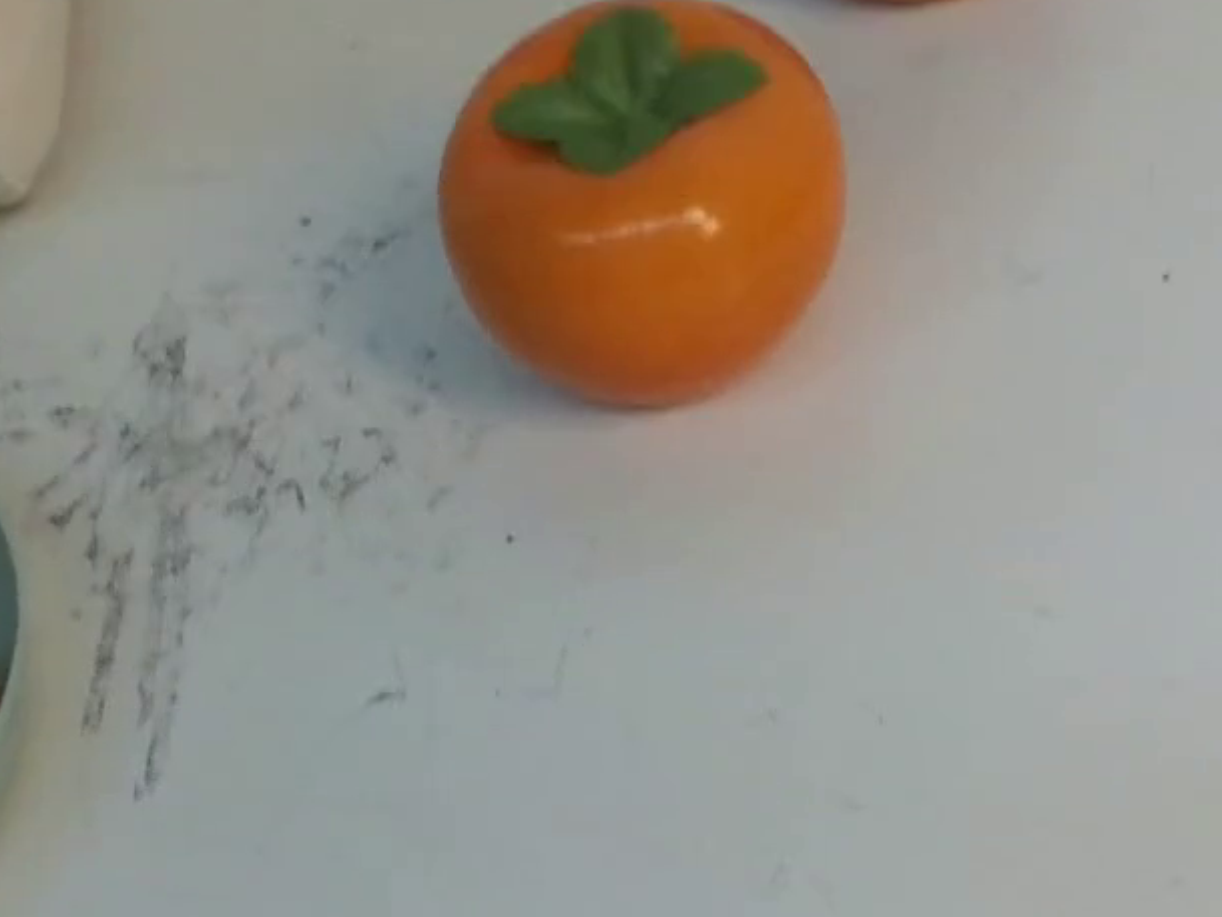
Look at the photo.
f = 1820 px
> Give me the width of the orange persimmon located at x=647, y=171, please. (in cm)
8.0 cm
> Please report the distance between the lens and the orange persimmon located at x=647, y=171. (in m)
0.336 m
